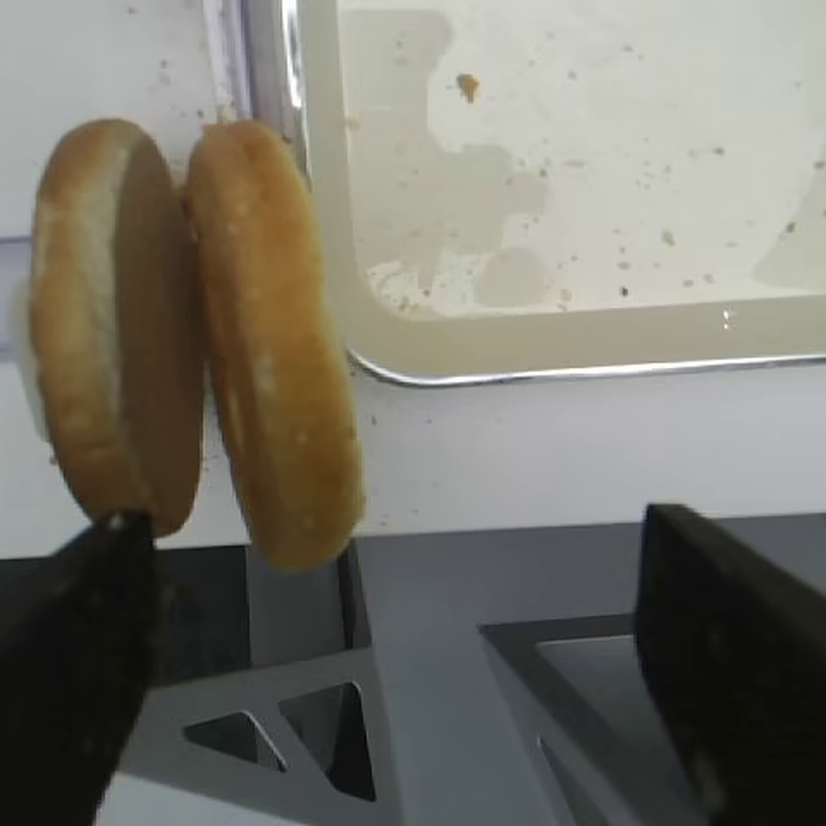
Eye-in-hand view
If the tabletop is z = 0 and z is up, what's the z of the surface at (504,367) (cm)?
2.4 centimetres
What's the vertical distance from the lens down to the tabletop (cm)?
22.7 centimetres
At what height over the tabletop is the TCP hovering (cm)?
12.4 centimetres
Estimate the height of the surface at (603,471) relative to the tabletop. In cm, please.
0.0 centimetres
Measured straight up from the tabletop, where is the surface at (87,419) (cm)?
9.4 centimetres
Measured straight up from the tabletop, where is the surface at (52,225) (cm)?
8.1 centimetres
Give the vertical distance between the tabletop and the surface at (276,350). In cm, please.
9.3 centimetres
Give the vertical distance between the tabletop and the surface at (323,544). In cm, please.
9.0 centimetres
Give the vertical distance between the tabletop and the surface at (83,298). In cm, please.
8.8 centimetres
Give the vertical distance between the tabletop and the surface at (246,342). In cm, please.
9.1 centimetres
